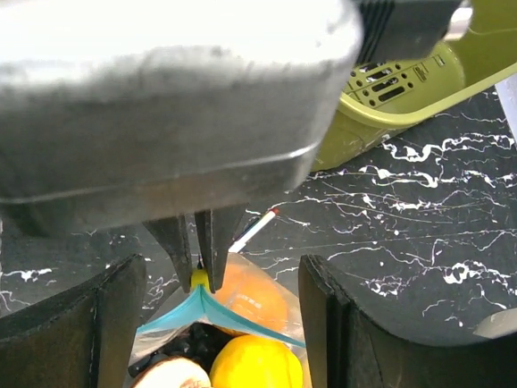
Compute the lateral displacement of the yellow fruit @ <256, 371> from the center of the fingertips.
right by 1.9 centimeters
From the tips of the fingers, how far forward along the approach axis is the yellow fruit @ <256, 371>?
1.0 centimeters
